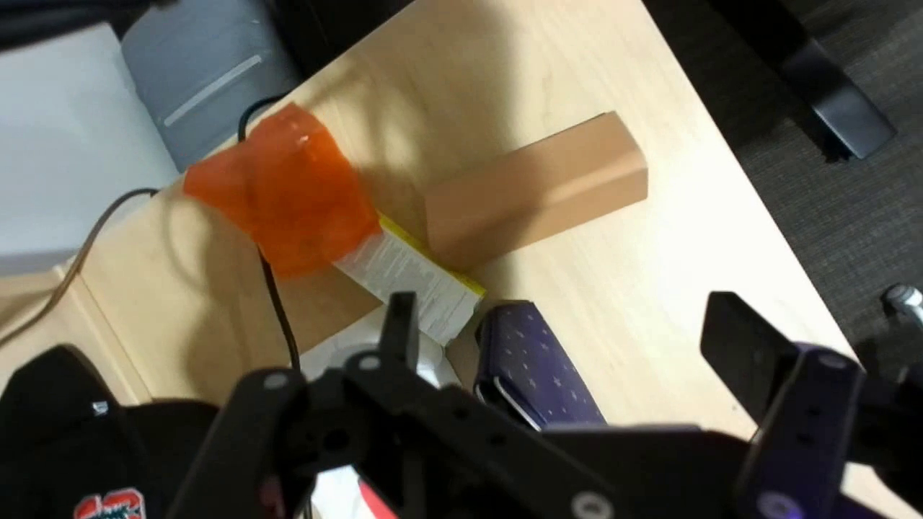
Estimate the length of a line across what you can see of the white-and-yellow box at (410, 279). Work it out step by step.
Physical size: about 10.4 cm
Endpoints: (363, 244), (468, 321)
Size in pixels = sqrt((468 - 363)^2 + (321 - 244)^2) = 130 px
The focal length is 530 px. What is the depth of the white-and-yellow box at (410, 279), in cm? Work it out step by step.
Distance from the camera = focal length * physical size / size in pixels = 530 * 10.4 / 130 = 42.4 cm
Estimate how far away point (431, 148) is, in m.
0.441
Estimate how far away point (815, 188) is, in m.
1.046
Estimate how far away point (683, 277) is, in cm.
41.4
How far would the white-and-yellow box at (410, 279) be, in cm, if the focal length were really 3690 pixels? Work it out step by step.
Distance from the camera = focal length * physical size / size in pixels = 3690 * 10.4 / 130 = 295.2 cm
